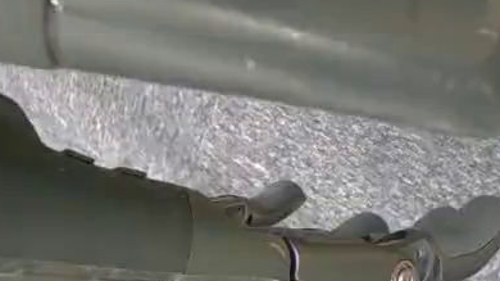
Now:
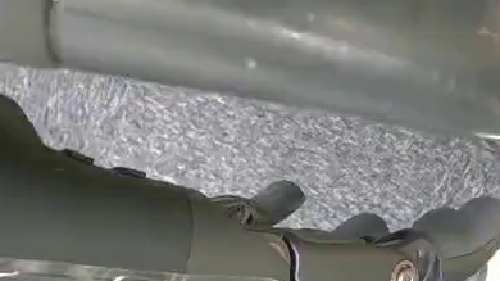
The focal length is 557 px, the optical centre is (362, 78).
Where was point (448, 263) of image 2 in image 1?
moved
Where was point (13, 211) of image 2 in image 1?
moved
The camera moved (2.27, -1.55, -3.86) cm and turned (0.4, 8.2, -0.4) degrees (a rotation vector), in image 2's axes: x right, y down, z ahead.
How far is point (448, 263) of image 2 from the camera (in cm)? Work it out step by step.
Match in image 1: it moved, so can't triangulate
Depth ≈ 21.7 cm
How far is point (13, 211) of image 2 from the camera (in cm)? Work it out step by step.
Match in image 1: it moved, so can't triangulate
Depth ≈ 12.6 cm
